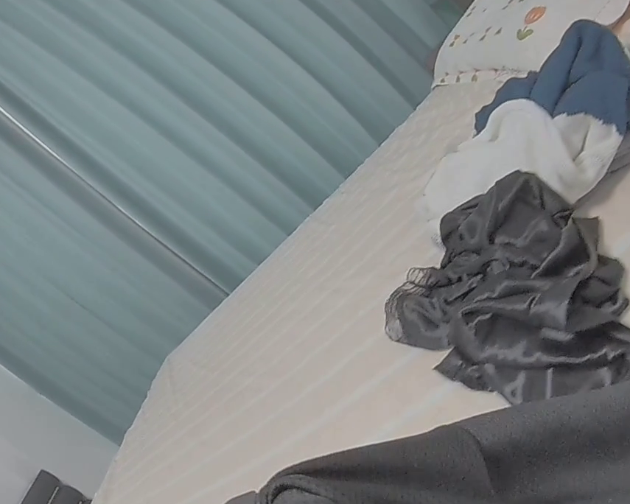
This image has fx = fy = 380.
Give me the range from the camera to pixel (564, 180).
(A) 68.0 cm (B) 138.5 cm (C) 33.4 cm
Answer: (C)
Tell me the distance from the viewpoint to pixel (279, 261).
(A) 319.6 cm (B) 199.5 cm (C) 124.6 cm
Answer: (C)
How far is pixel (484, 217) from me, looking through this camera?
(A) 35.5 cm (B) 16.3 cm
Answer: (A)
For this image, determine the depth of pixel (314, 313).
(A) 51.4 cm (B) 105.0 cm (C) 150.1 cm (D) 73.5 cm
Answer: (D)
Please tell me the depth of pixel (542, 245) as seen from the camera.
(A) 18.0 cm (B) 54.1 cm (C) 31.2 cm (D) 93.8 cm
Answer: (C)
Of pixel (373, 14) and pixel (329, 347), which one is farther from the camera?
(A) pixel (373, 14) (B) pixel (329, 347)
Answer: (A)
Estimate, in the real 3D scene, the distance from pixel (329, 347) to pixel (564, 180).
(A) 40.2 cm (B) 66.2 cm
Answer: (A)
